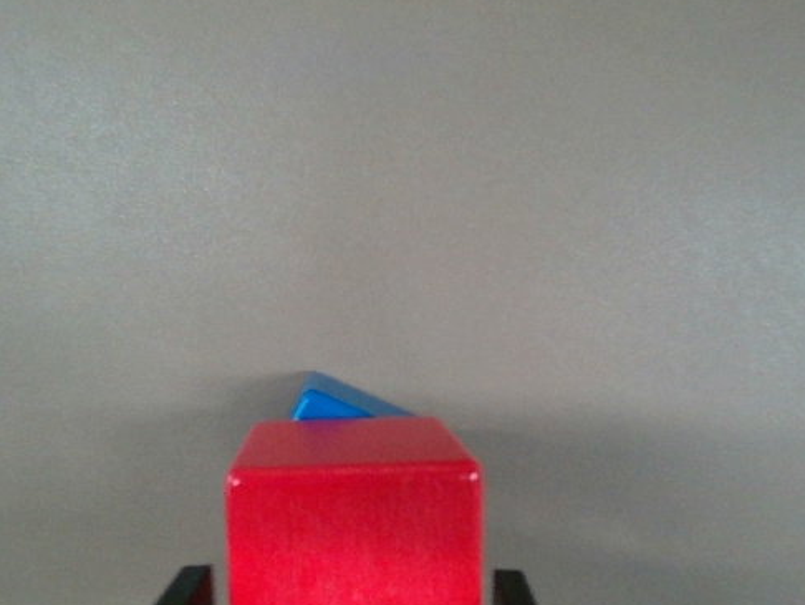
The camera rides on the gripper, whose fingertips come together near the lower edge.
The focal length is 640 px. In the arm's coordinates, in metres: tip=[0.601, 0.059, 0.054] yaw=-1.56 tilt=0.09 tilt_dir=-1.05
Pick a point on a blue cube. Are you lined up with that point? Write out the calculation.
Blue cube: pixel (333, 403)
Going straight down, the gripper lands at: (357, 599)
Gap right in the image ≈ -0.005 m
Gap up in the image ≈ 0.047 m
Image right, in the arm's axes = (cos(yaw), sin(yaw)) = (cos(-1.56), sin(-1.56)) = (0.011, -1.000)
Image up, in the arm's axes = (-sin(yaw), cos(yaw)) = (1.000, 0.011)
Move = gap right · image right + gap up · image up = -0.005 · (0.011, -1.000) + 0.047 · (1.000, 0.011) = (0.047, 0.006) m
Goal = tip + move = (0.601, 0.059) + (0.047, 0.006) = (0.648, 0.065) m
Length of the move = √(0.047² + 0.006²) = 0.047 m
Lined up (within 0.02 m)? 0.047 ≥ 0.02, so no
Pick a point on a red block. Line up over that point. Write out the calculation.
Red block: pixel (355, 564)
Going straight down, the gripper lands at: (357, 599)
Gap right in the image ≈ -0.002 m
Gap up in the image ≈ 0.023 m
Image right, in the arm's axes = (cos(yaw), sin(yaw)) = (cos(-1.56), sin(-1.56)) = (0.011, -1.000)
Image up, in the arm's axes = (-sin(yaw), cos(yaw)) = (1.000, 0.011)
Move = gap right · image right + gap up · image up = -0.002 · (0.011, -1.000) + 0.023 · (1.000, 0.011) = (0.023, 0.002) m
Goal = tip + move = (0.601, 0.059) + (0.023, 0.002) = (0.624, 0.061) m
Length of the move = √(0.023² + 0.002²) = 0.023 m
Lined up before moving (within 0.02 m)? 0.023 ≥ 0.02, so no
